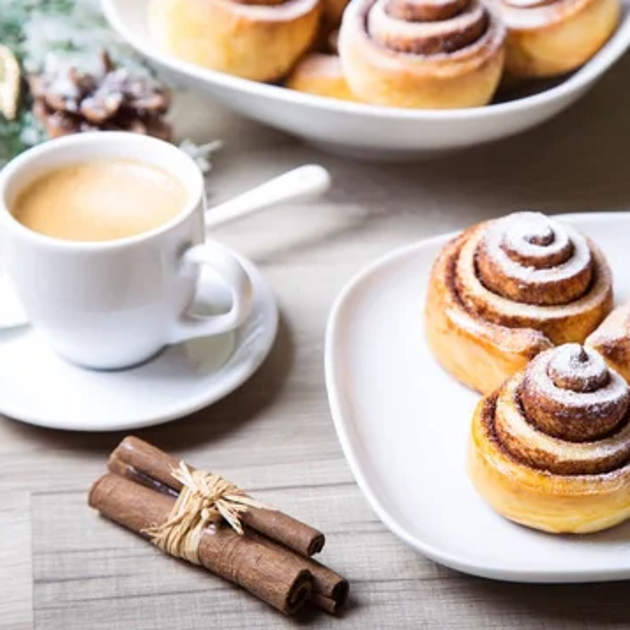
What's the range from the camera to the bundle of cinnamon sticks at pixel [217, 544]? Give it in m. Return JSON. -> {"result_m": 0.686}
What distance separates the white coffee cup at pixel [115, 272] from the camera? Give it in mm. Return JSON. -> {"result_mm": 711}
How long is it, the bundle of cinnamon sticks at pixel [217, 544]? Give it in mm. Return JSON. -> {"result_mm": 94}
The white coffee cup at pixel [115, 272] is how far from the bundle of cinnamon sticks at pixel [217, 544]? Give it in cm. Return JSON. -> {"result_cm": 10.6}
